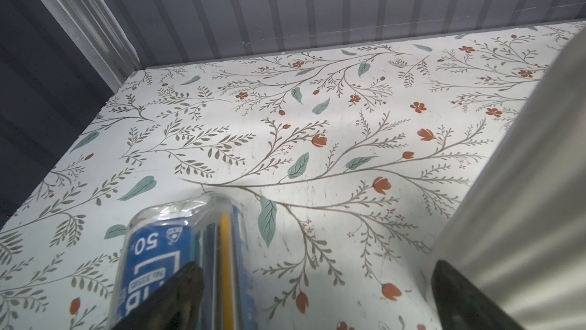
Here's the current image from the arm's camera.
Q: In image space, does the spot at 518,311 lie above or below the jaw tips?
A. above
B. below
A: B
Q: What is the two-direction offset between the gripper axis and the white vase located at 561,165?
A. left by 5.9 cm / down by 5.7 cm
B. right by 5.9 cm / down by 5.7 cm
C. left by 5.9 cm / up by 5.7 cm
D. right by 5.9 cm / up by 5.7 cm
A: D
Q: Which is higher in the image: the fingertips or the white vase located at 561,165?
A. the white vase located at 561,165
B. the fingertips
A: A
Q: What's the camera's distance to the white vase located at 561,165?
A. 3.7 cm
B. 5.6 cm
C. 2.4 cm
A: B
